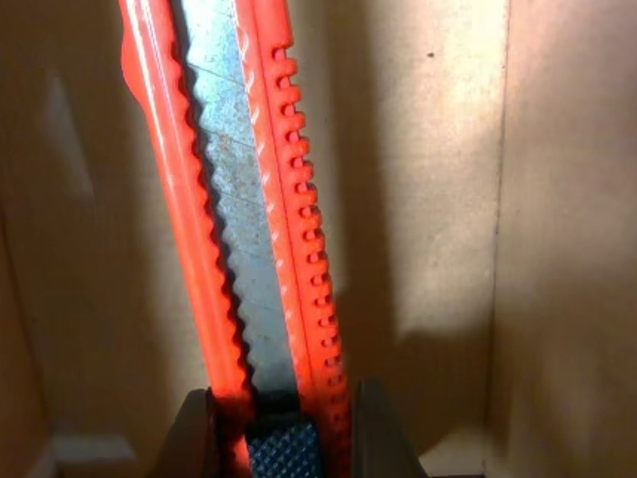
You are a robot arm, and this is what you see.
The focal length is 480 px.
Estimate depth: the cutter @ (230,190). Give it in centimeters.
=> ~7.5 centimeters
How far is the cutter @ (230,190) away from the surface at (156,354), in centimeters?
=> ~7.5 centimeters
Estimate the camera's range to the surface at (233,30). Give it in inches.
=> ~2.7 inches
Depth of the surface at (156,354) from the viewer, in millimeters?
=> ~131 millimeters
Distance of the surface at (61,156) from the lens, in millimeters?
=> ~116 millimeters
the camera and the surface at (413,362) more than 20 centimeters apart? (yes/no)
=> No
